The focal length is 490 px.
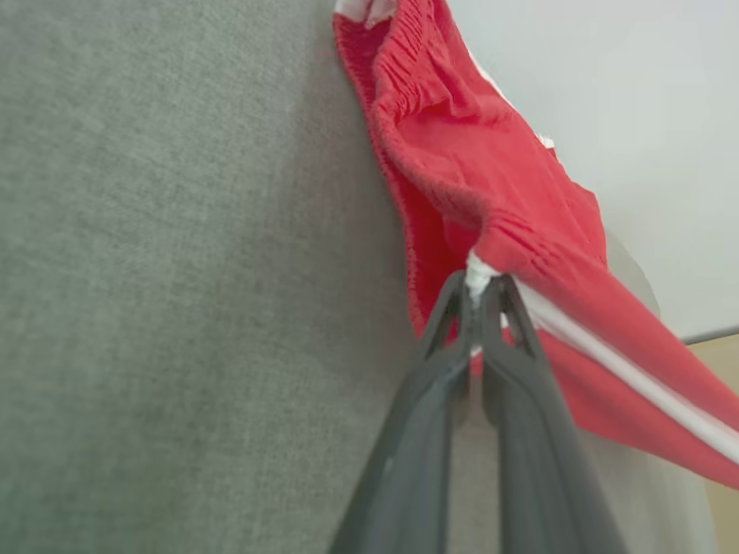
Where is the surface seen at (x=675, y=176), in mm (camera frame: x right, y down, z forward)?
(433, -145, 612)

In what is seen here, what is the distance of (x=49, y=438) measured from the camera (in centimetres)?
10.0

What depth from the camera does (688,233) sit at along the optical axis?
2.351 feet

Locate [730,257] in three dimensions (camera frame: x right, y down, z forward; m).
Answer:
(0.653, -0.035, 0.762)

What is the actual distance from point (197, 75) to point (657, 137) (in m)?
0.594

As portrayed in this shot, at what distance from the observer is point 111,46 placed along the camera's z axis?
135mm

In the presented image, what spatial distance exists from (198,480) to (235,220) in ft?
0.220

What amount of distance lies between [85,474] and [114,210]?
56mm

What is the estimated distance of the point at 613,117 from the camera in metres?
0.537

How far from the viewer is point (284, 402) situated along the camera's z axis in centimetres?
13.6

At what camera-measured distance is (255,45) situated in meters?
0.176

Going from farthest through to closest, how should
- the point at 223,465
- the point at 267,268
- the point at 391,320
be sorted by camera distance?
the point at 391,320
the point at 267,268
the point at 223,465

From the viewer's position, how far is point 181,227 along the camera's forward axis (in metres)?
0.132

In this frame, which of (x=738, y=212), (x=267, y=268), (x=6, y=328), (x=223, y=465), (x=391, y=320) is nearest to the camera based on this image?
(x=6, y=328)

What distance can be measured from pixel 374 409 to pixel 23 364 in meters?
0.091

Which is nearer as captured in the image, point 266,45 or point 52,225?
point 52,225

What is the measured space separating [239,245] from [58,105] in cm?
5.0

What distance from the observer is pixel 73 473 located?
0.101 meters

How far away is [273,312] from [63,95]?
0.070 meters

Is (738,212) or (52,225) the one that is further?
(738,212)

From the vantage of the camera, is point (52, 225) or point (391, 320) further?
point (391, 320)

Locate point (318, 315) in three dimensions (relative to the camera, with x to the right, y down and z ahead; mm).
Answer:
(-15, 12, 154)

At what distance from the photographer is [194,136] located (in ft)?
0.472
